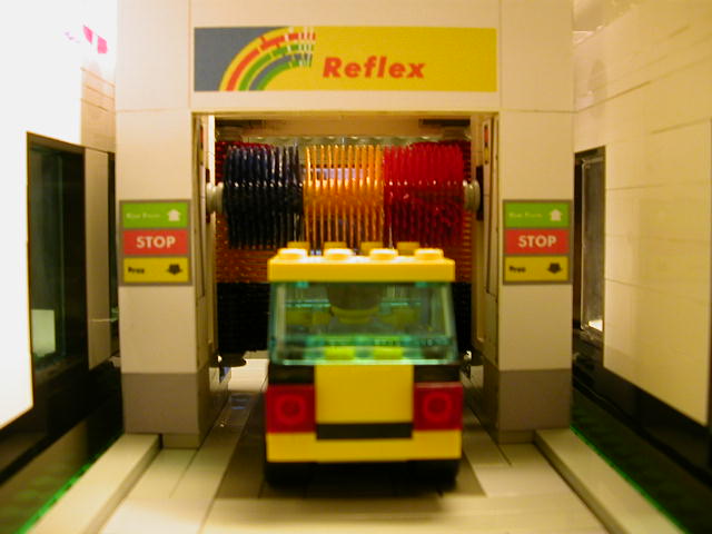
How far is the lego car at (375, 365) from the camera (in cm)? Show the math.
Edge pixels: (362, 246), (362, 463)
Actual size ~ 4.5 cm
Size in the image = 463 - 246 = 217 px
Focal length ~ 760 px
Distance = focal length * actual size / size in the image = 760 * 4.5 / 217 = 15.8 cm
